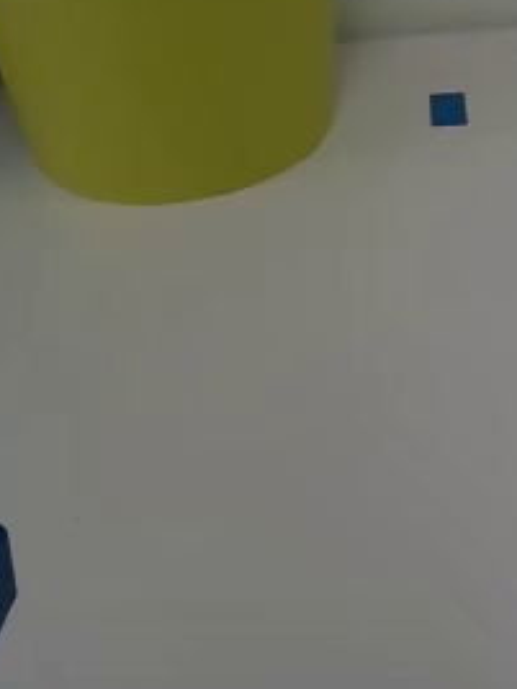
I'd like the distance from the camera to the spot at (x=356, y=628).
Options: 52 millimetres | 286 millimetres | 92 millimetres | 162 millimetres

286 millimetres

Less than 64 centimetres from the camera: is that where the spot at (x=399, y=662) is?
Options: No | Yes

Yes

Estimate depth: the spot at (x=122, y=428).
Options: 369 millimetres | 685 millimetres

369 millimetres

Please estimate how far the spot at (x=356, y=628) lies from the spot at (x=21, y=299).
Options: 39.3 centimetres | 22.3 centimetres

22.3 centimetres

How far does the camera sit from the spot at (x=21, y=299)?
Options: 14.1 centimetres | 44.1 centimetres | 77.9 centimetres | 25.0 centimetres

44.1 centimetres

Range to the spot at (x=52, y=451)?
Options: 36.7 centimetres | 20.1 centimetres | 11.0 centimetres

36.7 centimetres

